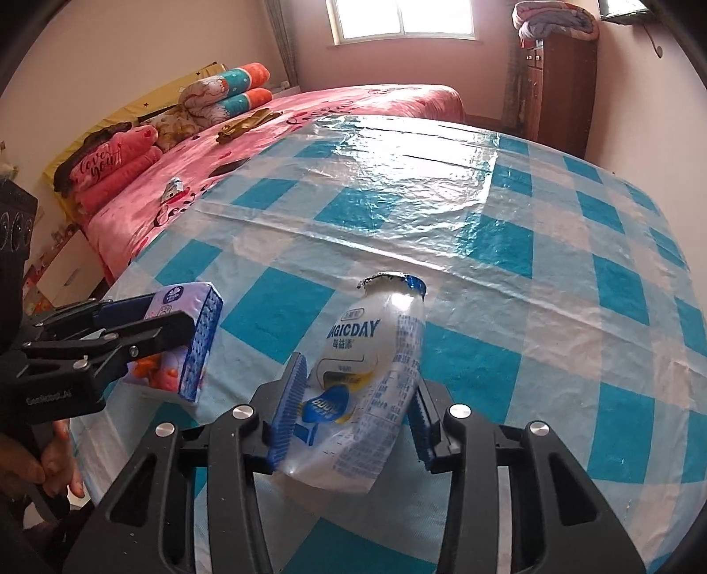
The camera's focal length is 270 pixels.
From this vantage point, how far off is the empty white MAGICDAY bottle located at (x=376, y=367)? Give it in cm. Format: JSON

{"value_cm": 9.1}

Now find how far the spot at pixel (x=507, y=235) is from the empty white MAGICDAY bottle located at (x=376, y=367). Give it in cm. Format: JSON

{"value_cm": 15.2}

the depth at the spot at pixel (x=190, y=174)? Give it in cm. Format: JSON

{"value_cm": 77.4}

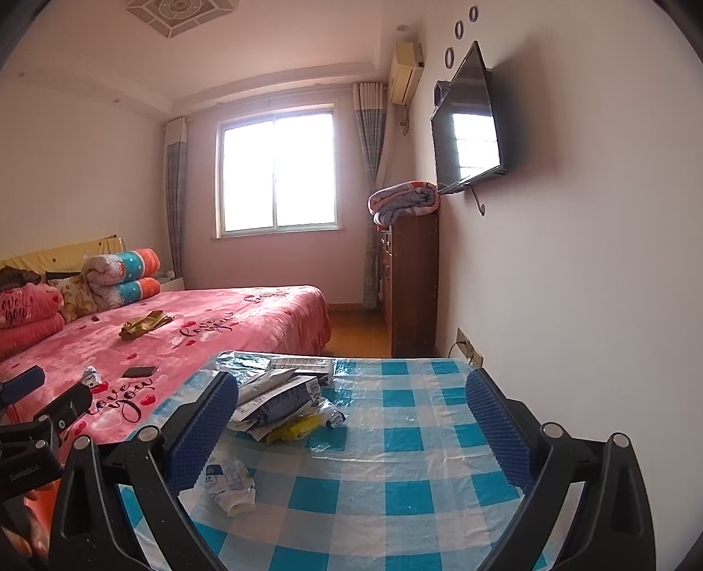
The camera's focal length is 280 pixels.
From this vantage point, how far off is the wall located at (x=579, y=289)? Give it in cm. Format: JSON

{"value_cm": 44.8}

Now find how far the spot at pixel (x=377, y=241) is from the wall located at (x=579, y=289). Give it in cm. Format: JSON

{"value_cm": 234.3}

the depth at the spot at pixel (x=382, y=186)? Give it in cm. Format: JSON

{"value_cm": 265.0}

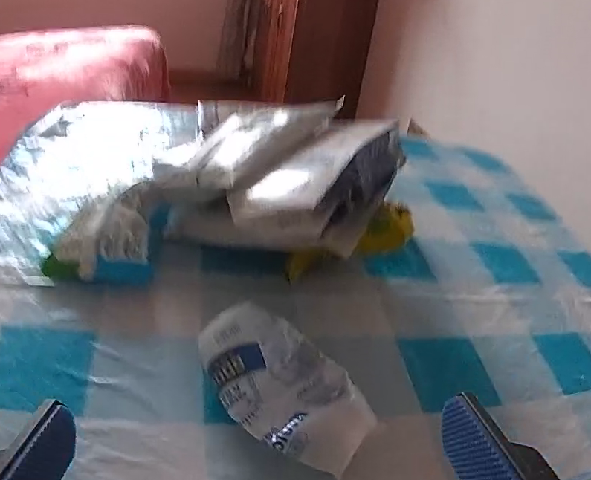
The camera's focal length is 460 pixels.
From this vantage point, how far off is the yellow-green packet located at (x=386, y=227)? Give it in cm. Format: JSON

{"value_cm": 26.6}

Now find how far the spot at pixel (x=158, y=412) is from the yellow-green packet located at (x=386, y=227). Give it in cm. Format: JSON

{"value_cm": 16.3}

the depth at the spot at pixel (x=582, y=117)? Give it in cm. Format: JSON

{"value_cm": 69.8}

